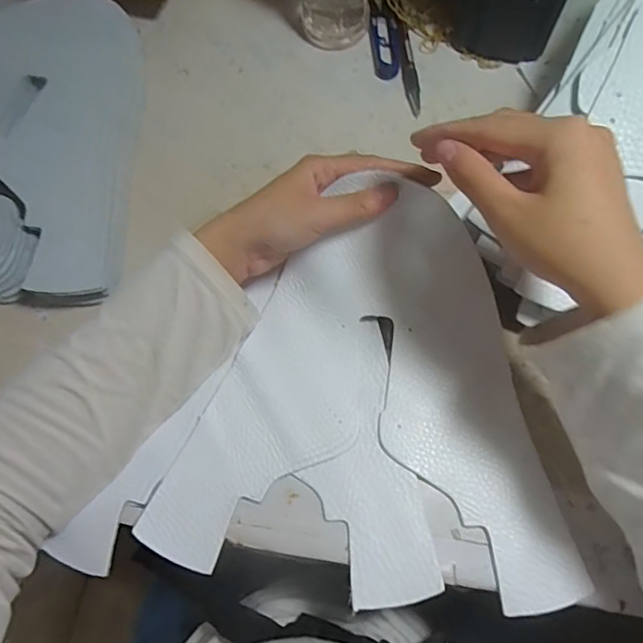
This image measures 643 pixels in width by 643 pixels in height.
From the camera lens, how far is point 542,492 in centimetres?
31.7

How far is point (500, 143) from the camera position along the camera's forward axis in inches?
9.44

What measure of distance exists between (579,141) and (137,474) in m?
0.312

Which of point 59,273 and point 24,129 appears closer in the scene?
point 59,273

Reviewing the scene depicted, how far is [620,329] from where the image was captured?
0.214 m

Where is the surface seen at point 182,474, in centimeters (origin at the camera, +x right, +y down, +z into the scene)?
(-8.9, 9.8, 33.2)

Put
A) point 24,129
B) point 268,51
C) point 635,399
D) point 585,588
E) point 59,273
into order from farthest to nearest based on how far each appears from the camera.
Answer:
point 268,51
point 24,129
point 59,273
point 585,588
point 635,399

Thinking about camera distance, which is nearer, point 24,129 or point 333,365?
point 333,365

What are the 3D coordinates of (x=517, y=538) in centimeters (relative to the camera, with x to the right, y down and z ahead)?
(12.0, 13.2, 31.0)

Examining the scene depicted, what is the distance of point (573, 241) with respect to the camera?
0.218 metres

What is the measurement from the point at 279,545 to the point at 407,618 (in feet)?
0.467

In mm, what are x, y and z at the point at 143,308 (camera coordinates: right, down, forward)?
(-106, -8, 309)

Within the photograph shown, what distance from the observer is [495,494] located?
319 mm

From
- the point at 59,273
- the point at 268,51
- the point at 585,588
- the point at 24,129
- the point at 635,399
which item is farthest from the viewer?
the point at 268,51

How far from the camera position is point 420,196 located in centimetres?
32.7

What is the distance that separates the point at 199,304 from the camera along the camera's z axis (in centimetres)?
32.0

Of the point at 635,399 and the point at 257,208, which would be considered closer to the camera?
the point at 635,399

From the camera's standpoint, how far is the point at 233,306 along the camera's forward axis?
0.331 m

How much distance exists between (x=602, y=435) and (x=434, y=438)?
0.360 ft

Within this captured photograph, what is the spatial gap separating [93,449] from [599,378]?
0.274 metres

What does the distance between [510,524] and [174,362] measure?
0.757 feet

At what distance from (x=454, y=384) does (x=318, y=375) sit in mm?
91

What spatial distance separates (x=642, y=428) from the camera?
0.224m
